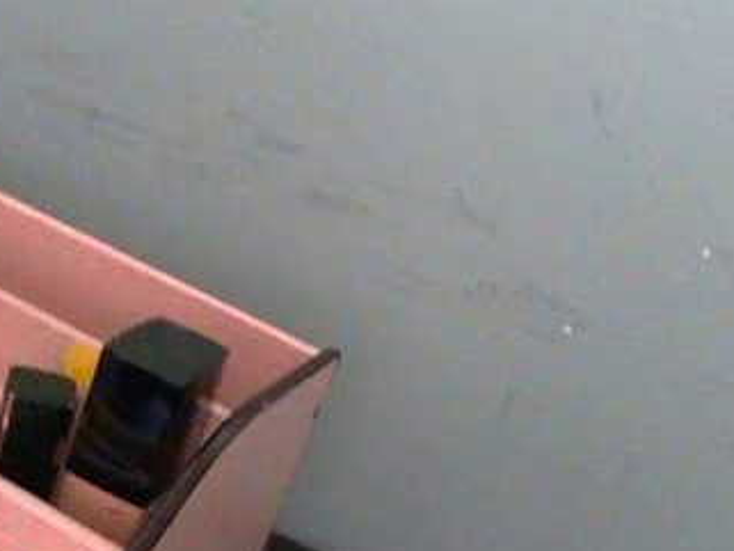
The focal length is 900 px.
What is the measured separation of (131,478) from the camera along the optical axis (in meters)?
0.24

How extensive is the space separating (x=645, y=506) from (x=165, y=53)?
29.9 centimetres

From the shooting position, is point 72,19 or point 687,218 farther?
point 72,19

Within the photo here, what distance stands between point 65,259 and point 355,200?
0.13 metres

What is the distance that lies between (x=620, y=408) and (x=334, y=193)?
0.16 metres

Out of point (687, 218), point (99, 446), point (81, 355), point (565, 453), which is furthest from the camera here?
point (565, 453)

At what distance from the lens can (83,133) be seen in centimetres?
42.9

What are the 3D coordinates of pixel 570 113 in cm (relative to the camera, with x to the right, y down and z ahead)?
(8.2, -6.5, 38.6)

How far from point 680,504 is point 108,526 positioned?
27.3cm

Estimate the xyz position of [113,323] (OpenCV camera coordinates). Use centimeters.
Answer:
(-9.7, 1.8, 33.7)

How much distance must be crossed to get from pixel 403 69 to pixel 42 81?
0.564 feet

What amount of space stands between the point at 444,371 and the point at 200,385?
0.19 m

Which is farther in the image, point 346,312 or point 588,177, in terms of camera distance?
point 346,312

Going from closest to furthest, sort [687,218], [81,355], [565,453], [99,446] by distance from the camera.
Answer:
[99,446], [81,355], [687,218], [565,453]

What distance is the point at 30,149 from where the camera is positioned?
1.431ft

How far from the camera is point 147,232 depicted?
0.43 meters

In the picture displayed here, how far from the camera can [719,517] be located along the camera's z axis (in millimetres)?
407

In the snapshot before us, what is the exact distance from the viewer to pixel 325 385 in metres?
0.31

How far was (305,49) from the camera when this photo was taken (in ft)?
1.31

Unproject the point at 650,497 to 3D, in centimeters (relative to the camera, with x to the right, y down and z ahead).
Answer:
(12.8, 10.1, 41.1)

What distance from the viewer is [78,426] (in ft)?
0.79

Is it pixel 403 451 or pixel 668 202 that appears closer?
pixel 668 202

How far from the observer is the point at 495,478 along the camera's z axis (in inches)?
16.70
